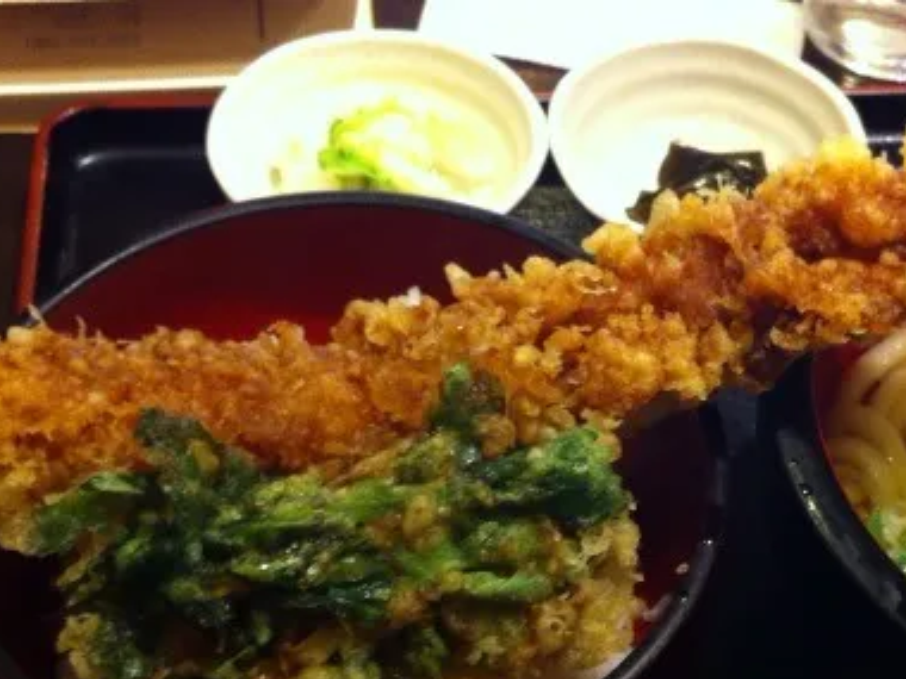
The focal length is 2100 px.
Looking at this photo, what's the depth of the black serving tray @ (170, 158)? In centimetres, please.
Around 61.7 centimetres.
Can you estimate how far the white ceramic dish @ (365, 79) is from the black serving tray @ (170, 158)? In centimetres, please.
6.5 centimetres or so.
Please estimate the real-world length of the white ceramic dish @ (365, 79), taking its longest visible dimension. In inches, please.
That's around 3.9 inches.
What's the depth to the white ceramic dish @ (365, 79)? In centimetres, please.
It's 64.3 centimetres away.
